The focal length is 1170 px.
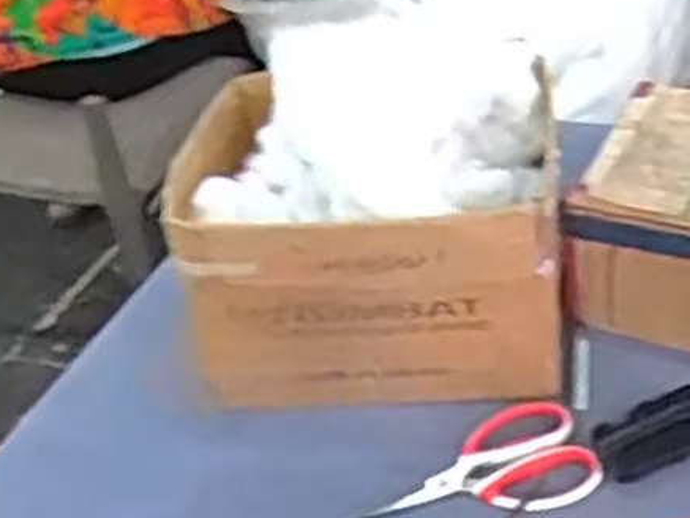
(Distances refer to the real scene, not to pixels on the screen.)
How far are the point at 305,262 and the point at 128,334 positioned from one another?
0.304 m

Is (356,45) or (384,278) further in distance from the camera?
(356,45)

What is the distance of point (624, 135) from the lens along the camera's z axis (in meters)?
1.017

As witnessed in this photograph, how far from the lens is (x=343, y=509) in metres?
0.875

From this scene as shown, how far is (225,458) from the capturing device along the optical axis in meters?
0.915

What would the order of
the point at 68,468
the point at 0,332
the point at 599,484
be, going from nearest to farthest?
the point at 599,484, the point at 68,468, the point at 0,332

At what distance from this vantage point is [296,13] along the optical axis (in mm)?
2143

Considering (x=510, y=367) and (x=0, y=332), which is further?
(x=0, y=332)

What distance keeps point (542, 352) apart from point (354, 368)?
0.501ft

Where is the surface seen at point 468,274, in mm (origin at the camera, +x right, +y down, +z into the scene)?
(93, 11, 881)

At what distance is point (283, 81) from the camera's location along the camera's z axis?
98.3 centimetres

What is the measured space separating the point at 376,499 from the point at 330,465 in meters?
0.048

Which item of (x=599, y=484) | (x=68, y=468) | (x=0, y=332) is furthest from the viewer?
(x=0, y=332)

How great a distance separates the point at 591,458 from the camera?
35.31 inches

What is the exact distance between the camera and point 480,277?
34.67 inches

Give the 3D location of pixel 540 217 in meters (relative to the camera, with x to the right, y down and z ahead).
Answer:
(0.145, -0.031, 0.857)

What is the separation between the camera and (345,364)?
3.123 feet

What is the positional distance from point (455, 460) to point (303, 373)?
0.143 meters

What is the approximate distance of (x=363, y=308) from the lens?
35.90 inches

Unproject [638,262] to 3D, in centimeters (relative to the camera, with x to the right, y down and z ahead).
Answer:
(24.1, 0.3, 95.1)

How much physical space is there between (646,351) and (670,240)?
10.7cm

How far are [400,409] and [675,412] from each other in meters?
0.221

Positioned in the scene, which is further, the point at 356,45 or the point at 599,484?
the point at 356,45
